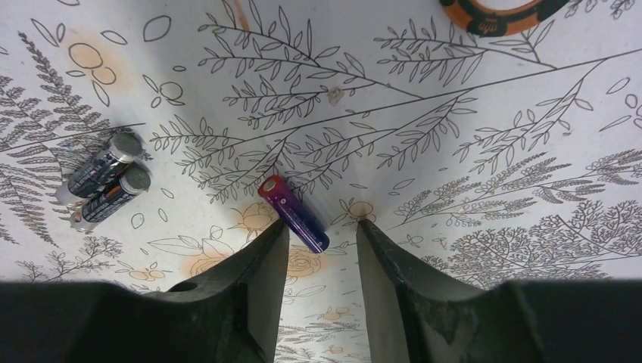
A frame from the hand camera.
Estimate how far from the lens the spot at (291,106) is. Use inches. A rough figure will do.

4 inches

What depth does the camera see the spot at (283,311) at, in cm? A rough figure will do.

21 centimeters

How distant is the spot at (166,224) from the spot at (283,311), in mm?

100 millimeters

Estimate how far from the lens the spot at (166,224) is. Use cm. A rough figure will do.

15 centimeters

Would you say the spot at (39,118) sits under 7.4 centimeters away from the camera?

no

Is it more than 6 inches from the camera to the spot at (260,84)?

no

